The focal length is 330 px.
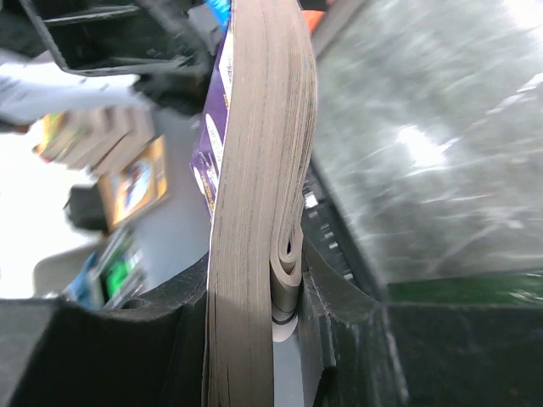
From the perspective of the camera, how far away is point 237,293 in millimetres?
87

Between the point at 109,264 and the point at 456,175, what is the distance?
0.885m

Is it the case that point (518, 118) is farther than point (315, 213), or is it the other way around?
point (315, 213)

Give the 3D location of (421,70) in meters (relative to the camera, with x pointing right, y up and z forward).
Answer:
(0.135, 0.123, 0.311)

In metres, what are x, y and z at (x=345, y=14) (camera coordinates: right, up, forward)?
(0.074, 0.205, 0.363)

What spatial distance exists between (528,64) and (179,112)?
362 millimetres

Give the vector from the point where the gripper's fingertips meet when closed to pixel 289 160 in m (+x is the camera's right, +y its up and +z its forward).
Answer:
(0.009, 0.030, -0.056)

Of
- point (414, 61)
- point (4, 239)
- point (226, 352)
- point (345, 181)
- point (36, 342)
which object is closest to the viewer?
point (36, 342)

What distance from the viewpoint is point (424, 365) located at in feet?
0.098

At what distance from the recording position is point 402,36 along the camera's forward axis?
32.3 centimetres

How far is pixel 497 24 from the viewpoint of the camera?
0.267 metres

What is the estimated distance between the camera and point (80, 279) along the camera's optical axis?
950mm

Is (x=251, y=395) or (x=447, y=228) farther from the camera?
(x=447, y=228)

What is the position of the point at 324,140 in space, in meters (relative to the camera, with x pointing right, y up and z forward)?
(0.055, 0.072, 0.393)

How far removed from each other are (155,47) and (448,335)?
0.475 ft

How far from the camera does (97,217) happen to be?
2109 millimetres

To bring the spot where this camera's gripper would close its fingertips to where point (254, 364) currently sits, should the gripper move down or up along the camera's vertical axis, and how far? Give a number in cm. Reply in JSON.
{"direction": "down", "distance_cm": 2.4}

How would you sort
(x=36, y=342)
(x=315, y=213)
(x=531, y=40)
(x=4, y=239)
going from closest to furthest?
1. (x=36, y=342)
2. (x=531, y=40)
3. (x=315, y=213)
4. (x=4, y=239)

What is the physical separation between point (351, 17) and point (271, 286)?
0.362 m

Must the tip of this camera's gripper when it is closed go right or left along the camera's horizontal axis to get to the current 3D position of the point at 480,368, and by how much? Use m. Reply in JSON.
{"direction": "right", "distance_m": 0.024}

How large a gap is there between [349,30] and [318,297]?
0.364 meters

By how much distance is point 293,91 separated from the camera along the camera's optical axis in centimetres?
9.6

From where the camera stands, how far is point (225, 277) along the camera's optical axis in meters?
0.087

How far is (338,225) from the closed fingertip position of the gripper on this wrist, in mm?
242

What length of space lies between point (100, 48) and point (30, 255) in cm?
288.1

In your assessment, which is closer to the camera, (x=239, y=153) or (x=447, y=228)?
(x=239, y=153)

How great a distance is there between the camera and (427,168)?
30.7 cm
